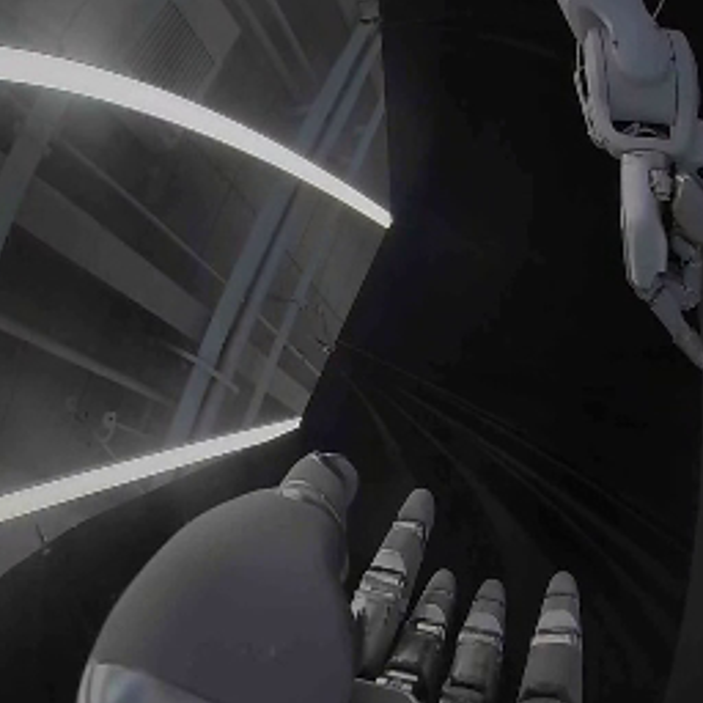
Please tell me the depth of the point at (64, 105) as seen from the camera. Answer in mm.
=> roughly 1514 mm
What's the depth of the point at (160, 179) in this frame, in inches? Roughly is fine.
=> roughly 85 in
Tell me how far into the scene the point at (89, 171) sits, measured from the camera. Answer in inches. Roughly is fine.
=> roughly 72 in
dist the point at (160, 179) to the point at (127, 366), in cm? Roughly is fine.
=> roughly 101 cm
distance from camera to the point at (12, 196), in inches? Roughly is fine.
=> roughly 54 in
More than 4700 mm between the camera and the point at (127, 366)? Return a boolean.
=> false
